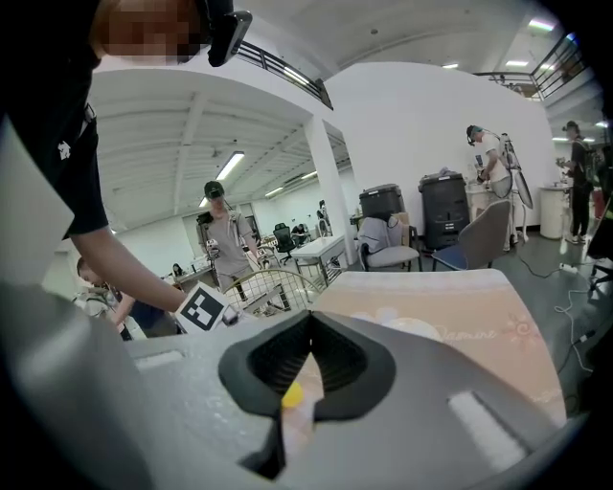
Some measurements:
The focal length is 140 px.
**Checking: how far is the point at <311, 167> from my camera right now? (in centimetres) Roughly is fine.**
467

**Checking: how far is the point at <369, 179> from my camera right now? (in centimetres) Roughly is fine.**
245

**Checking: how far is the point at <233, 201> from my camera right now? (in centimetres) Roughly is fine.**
437

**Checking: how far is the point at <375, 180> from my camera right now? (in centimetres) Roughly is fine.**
239

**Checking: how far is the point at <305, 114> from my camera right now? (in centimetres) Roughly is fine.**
169

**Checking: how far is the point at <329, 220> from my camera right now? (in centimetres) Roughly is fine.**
214

